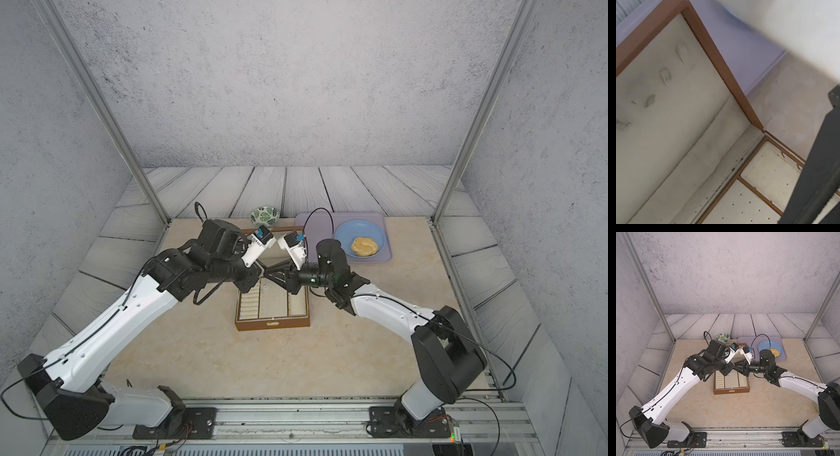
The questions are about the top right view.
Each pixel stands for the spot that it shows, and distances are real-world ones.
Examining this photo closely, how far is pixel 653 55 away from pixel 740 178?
15.8 cm

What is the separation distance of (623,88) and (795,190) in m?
0.182

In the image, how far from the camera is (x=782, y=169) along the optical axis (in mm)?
326

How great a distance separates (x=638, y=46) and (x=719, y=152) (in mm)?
158

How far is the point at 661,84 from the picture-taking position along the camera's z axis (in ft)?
0.878

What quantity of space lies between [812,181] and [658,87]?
0.193m

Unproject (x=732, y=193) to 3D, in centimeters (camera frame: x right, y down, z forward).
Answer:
(0.7, 9.2, 32.2)

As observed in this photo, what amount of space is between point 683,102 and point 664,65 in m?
0.042

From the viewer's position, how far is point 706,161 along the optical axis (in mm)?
336

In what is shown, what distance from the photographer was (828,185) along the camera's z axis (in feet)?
0.325

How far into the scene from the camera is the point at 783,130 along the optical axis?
0.404 meters

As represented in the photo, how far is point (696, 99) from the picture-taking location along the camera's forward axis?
0.978 ft

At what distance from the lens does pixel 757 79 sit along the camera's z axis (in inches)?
17.63

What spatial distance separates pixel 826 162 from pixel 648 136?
20.9 centimetres

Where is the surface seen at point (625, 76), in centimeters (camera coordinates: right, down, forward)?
(-7.9, -2.4, 24.2)

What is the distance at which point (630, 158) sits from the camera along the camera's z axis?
274 mm

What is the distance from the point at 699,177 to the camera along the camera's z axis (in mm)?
336

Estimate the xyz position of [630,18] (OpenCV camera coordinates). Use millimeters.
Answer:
(-165, -148, 555)
